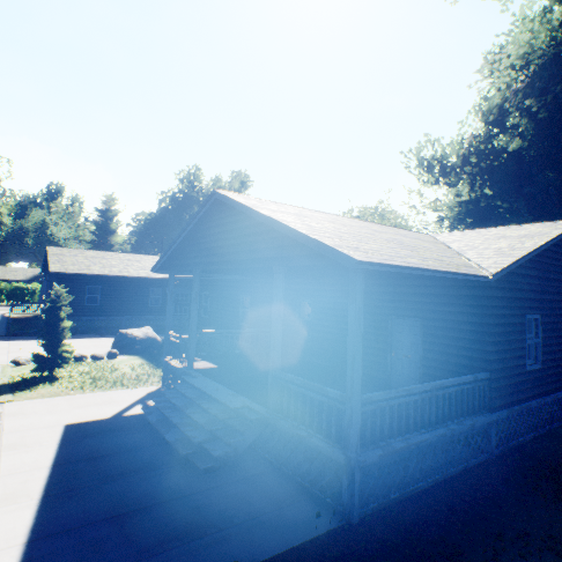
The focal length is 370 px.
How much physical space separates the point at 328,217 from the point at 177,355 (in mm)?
7506

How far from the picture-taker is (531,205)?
22.7m

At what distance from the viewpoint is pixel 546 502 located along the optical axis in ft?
25.2

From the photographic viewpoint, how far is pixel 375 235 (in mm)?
10294

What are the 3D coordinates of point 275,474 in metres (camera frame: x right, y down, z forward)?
(-0.11, 4.12, 8.30)

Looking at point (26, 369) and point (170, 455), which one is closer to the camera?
point (170, 455)

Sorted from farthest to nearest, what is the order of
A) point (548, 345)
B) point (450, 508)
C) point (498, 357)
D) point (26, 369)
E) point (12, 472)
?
point (26, 369) > point (548, 345) > point (498, 357) > point (12, 472) > point (450, 508)

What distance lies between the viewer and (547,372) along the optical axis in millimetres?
11694

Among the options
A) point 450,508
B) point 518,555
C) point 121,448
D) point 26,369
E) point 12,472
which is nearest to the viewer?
point 518,555

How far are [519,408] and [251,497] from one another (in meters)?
7.64

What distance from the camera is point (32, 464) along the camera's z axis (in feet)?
27.1

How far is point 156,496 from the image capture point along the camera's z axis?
728 cm

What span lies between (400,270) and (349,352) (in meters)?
1.75

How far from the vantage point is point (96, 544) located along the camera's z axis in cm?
595

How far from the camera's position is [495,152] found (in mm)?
23791

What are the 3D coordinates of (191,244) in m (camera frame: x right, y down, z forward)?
(-3.24, -1.36, 13.35)

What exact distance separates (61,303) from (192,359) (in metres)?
6.71

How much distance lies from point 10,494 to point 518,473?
10.6 meters

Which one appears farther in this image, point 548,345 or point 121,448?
point 548,345

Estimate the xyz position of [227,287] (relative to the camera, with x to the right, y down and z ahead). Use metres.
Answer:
(-3.12, 0.29, 21.67)

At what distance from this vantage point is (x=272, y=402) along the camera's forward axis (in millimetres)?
8745

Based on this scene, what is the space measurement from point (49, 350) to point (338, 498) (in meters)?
12.9

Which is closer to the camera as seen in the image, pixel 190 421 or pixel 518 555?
pixel 518 555
